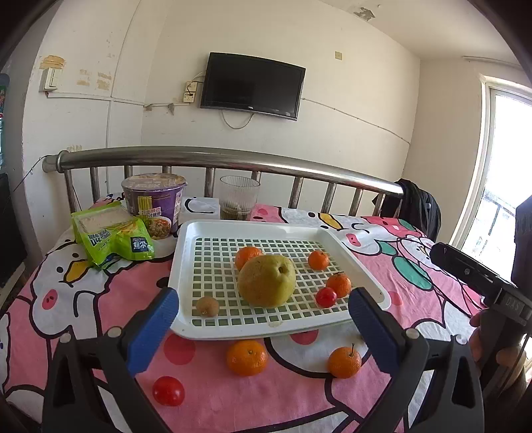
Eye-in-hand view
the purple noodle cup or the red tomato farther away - the purple noodle cup
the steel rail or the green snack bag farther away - the steel rail
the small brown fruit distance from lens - 21.4 centimeters
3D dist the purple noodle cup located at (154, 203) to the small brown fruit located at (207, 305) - 20.9 centimeters
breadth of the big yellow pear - 7.0 centimeters
